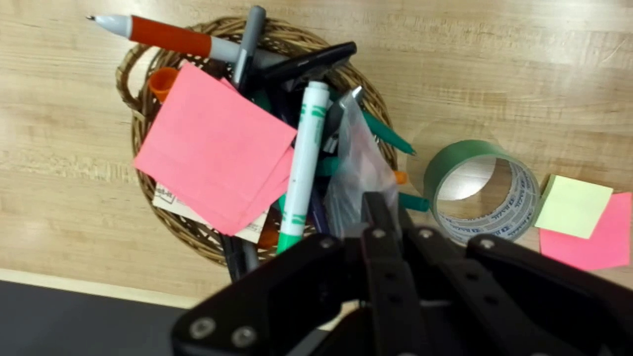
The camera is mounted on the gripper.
**Question:** How far is the spot at pixel column 506, row 137 from where the picture was taken?
**Answer:** 32.7 cm

**Question:** Find out if the spot at pixel column 18, row 263 is farther than 92 cm from the camera
Answer yes or no.
**Answer:** no

**Question:** Camera distance of the spot at pixel column 483, row 161?
**Answer:** 33.4 cm

**Question:** how much behind the spot at pixel column 543, row 29 is the spot at pixel column 65, row 171
**Answer:** 9.2 cm

